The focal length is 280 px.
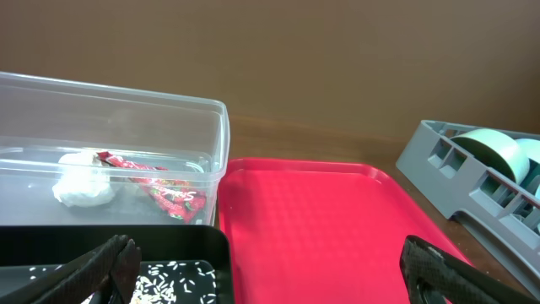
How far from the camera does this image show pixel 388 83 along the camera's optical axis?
0.607 metres

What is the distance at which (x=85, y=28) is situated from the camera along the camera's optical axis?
482mm

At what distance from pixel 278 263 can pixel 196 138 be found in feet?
0.703

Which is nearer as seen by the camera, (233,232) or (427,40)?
(233,232)

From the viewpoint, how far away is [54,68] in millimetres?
510

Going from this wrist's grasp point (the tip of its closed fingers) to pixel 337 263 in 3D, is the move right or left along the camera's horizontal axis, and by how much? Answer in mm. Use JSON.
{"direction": "right", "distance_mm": 77}

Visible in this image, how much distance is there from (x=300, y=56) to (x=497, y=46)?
438 millimetres

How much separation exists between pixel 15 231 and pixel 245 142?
0.337 m

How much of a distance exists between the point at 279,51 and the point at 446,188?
385 mm

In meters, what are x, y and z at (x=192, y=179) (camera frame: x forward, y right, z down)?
(0.234, -0.066, 0.023)

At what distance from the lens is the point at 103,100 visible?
0.360 metres

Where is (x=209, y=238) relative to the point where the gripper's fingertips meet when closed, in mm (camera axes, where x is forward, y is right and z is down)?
(177, -60, 51)

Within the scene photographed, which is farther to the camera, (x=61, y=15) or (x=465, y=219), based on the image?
(x=61, y=15)

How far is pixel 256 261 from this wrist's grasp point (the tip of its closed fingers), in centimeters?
21.3

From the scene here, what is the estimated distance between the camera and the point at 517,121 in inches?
27.95

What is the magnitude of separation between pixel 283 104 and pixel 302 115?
0.053 m

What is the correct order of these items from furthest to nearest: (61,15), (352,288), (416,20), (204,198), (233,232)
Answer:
(416,20) → (61,15) → (233,232) → (352,288) → (204,198)

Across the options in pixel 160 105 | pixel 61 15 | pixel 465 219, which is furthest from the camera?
pixel 61 15

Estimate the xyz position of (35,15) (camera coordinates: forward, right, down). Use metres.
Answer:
(0.462, -0.401, -0.234)

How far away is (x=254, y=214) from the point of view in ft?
1.151

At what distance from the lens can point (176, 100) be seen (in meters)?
0.366

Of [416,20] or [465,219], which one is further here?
[416,20]

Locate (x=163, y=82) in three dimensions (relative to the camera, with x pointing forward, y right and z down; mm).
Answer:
(548, -216, -142)

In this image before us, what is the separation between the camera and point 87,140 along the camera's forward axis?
0.390m

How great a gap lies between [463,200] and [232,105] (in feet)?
1.476

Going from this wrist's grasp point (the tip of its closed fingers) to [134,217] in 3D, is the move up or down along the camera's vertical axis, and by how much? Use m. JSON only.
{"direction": "down", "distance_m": 0.027}

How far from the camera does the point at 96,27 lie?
0.483m
